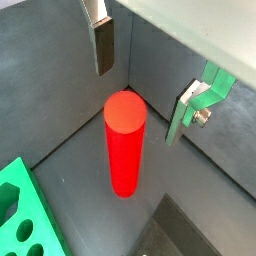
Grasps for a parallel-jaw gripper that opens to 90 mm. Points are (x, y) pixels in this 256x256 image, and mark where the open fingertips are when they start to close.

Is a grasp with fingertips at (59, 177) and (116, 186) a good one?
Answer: No

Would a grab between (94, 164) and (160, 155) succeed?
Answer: No

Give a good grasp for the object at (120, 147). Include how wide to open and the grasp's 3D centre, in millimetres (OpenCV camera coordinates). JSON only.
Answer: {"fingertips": [[98, 131], [152, 132]], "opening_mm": 70, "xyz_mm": [0, 3, 204]}

